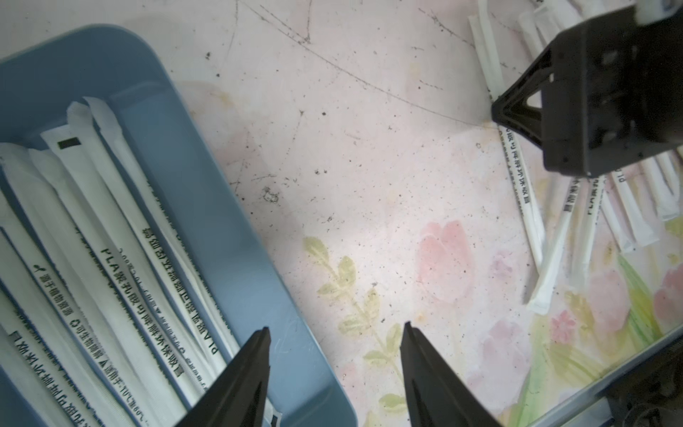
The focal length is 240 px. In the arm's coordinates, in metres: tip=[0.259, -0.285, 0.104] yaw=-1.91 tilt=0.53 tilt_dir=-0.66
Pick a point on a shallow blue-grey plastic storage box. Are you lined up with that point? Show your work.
Shallow blue-grey plastic storage box: pixel (98, 61)
Going straight down, the gripper lands at: (317, 284)
Error right in the image ≈ -0.125 m
Error up in the image ≈ 0.130 m
Image right, in the arm's axes = (cos(yaw), sin(yaw)) = (cos(-1.91), sin(-1.91)) = (-0.333, -0.943)
Image up, in the arm's axes = (-sin(yaw), cos(yaw)) = (0.943, -0.333)
Move = error right × image right + error up × image up = -0.125 × (-0.333, -0.943) + 0.130 × (0.943, -0.333) = (0.164, 0.075) m
Target = tip + move = (0.259, -0.285) + (0.164, 0.075) = (0.423, -0.210) m
Distance to move = √(0.164² + 0.075²) = 0.180 m
Lined up (within 0.02 m)? 0.180 ≥ 0.02, so no
